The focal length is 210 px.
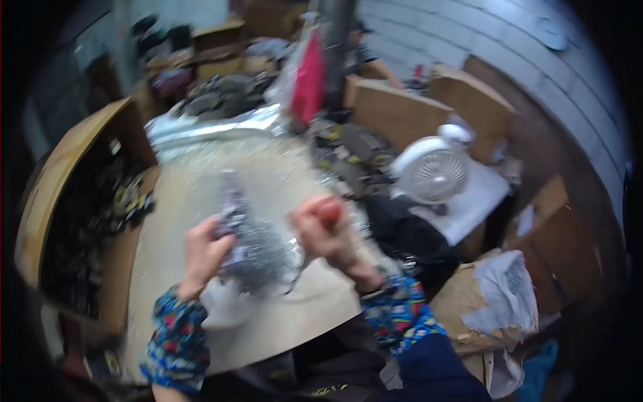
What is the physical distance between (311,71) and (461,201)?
70.2cm

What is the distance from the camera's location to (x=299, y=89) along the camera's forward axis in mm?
571

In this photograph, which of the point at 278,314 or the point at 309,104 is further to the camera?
the point at 309,104

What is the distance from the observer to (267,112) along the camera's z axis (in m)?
0.729

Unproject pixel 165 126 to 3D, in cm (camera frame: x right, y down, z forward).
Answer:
(-75.0, -38.0, 70.8)

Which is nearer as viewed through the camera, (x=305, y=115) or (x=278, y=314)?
(x=278, y=314)

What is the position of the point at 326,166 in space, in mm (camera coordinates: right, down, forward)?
(7, -127, 652)

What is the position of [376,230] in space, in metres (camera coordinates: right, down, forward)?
(0.130, 0.059, 0.502)

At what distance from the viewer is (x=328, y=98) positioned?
0.590m

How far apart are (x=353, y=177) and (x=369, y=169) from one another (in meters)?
0.049

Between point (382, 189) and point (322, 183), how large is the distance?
0.582 ft

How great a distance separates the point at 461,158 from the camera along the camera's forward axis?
1.554 feet

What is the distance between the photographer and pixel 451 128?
45.0cm

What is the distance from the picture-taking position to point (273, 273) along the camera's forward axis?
0.428 metres

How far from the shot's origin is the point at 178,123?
2.357ft

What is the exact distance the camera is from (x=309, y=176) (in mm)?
632

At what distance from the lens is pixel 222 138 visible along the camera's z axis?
0.674 meters

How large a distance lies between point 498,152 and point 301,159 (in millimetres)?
1093

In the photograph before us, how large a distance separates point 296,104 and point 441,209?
1.965 feet

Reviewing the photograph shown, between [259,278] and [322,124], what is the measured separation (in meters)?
0.452
